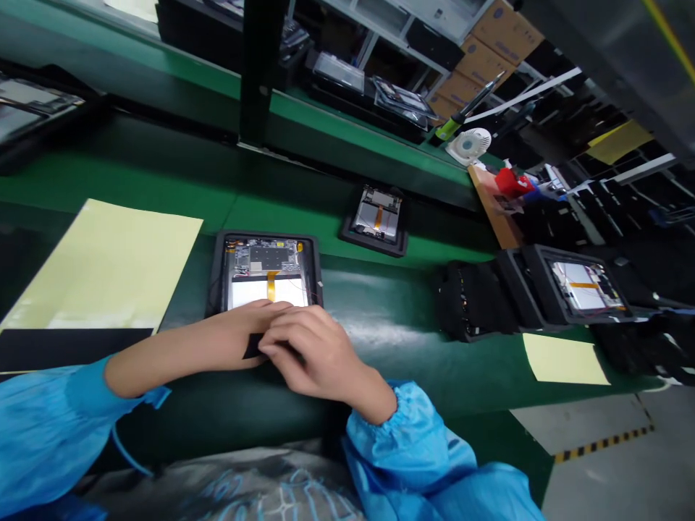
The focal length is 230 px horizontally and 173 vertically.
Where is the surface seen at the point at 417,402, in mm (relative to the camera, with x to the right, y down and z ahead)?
(79, 212, 256)

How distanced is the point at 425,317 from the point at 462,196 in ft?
2.21

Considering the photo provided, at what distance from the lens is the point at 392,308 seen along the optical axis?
0.44 m

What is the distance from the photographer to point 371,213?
1.704ft

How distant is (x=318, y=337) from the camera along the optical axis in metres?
0.21

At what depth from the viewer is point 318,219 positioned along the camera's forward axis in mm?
464

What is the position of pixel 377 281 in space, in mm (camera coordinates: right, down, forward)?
(60, 54, 450)

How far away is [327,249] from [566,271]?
0.41 m

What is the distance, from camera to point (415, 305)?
46.5 centimetres

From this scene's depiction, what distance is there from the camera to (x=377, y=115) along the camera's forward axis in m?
0.73

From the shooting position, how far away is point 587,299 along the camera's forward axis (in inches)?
13.68

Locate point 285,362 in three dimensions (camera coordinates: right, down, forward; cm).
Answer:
(-5.6, 12.2, 20.9)

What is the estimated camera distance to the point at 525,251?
360 mm

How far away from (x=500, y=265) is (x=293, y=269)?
0.34 m

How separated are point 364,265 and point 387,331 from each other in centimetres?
16.9

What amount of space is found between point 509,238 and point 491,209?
169mm

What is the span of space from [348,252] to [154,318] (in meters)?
0.31

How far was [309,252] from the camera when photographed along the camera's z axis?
1.320 ft
